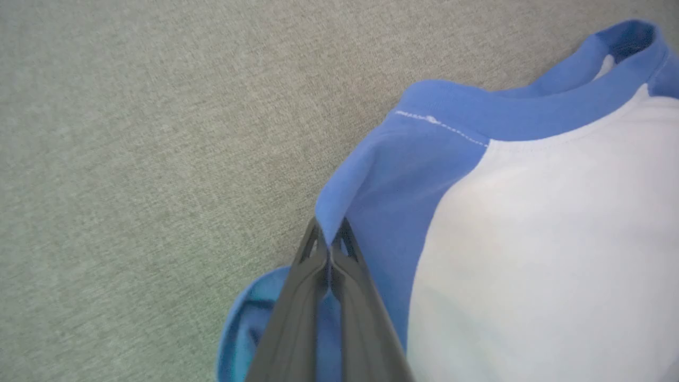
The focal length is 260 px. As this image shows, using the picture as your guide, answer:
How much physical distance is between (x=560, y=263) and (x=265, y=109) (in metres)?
0.157

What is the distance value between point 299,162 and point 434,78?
0.278ft

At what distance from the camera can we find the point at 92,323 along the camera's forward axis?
0.102 meters

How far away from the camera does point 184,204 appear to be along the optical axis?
11.5 centimetres

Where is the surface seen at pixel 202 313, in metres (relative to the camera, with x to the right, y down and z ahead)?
(-0.055, 0.053, 0.105)

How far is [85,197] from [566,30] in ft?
0.916

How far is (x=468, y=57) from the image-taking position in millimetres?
143

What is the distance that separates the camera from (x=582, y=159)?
0.127m

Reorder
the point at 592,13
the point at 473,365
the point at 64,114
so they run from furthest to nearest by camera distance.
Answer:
the point at 592,13, the point at 64,114, the point at 473,365

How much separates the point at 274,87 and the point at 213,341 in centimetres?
11.7

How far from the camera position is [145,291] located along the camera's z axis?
10.6 centimetres

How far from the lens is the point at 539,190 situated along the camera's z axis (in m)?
0.123

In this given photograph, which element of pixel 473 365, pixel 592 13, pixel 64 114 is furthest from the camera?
pixel 592 13

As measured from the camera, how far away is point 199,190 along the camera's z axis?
0.383 ft

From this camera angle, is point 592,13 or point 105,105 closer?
point 105,105

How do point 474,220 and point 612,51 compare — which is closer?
point 474,220

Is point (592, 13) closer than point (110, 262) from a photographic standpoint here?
No

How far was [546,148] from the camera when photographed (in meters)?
0.126

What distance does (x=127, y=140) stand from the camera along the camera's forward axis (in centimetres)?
12.2

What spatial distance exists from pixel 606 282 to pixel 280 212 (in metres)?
0.152

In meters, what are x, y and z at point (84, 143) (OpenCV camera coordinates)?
(-0.122, -0.020, 0.122)

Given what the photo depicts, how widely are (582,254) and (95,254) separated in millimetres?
219

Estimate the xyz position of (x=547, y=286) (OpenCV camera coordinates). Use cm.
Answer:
(9.4, 4.6, 11.3)
